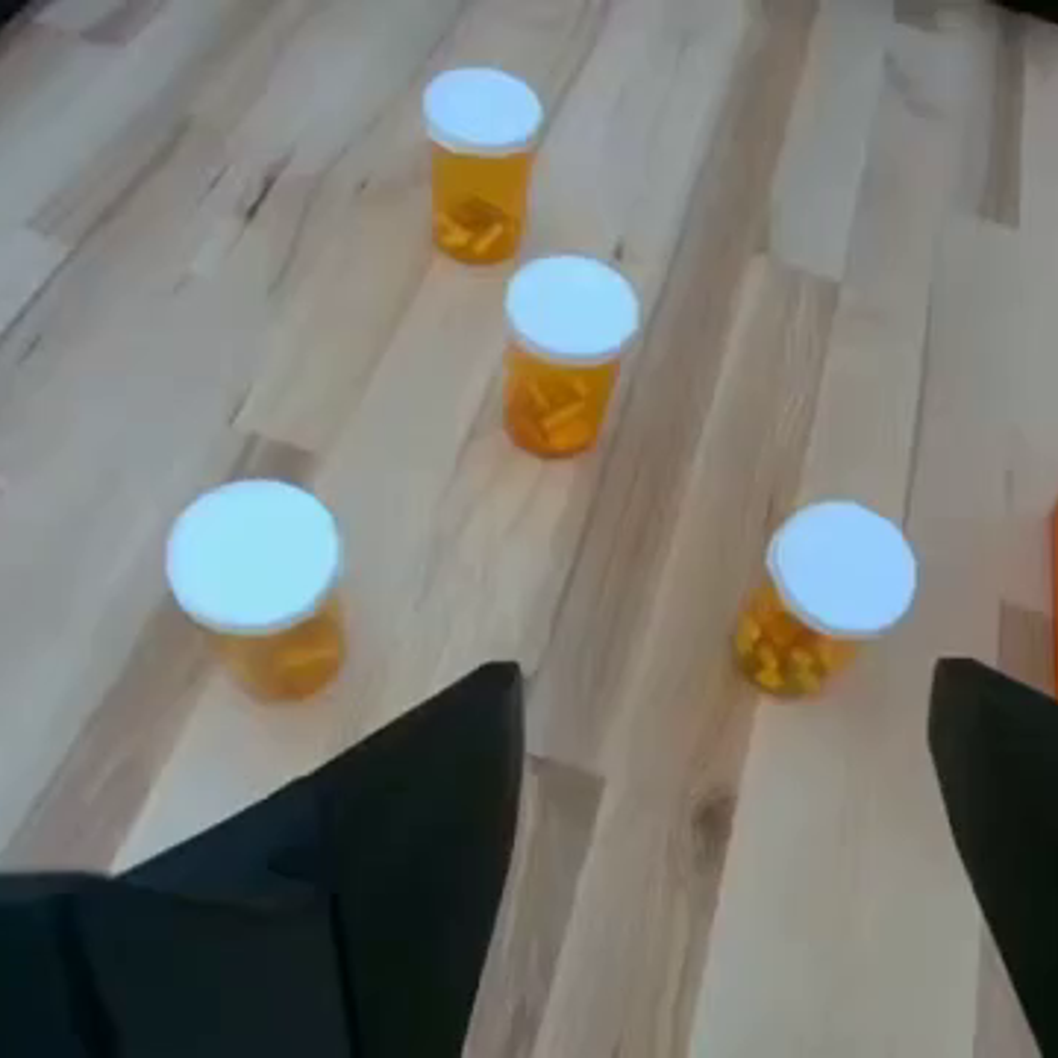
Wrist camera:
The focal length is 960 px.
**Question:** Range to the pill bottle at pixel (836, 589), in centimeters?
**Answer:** 28.7 cm

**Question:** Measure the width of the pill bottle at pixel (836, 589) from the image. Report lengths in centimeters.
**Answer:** 3.9 cm

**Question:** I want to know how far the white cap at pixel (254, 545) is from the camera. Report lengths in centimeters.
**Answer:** 25.7 cm

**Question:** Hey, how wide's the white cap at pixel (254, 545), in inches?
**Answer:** 1.7 in

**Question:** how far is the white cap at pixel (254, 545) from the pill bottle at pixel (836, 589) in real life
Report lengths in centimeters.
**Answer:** 16.6 cm

